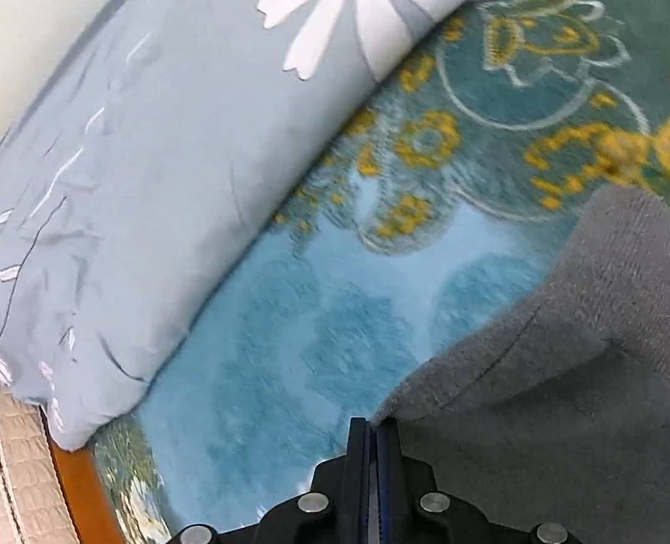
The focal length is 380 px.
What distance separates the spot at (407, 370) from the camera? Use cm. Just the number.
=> 20.8
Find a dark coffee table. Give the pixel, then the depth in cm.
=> Not in view
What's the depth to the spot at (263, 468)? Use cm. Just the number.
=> 29.8
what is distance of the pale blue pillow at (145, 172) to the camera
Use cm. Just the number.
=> 34.7
